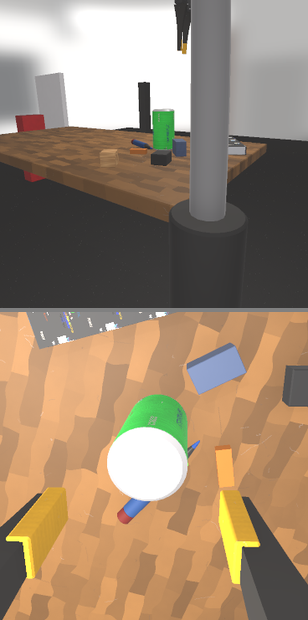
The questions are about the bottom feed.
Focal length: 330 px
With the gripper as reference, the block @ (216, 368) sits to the right.
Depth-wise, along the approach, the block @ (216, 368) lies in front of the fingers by 0.23 meters.
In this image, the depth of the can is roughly 0.26 meters.
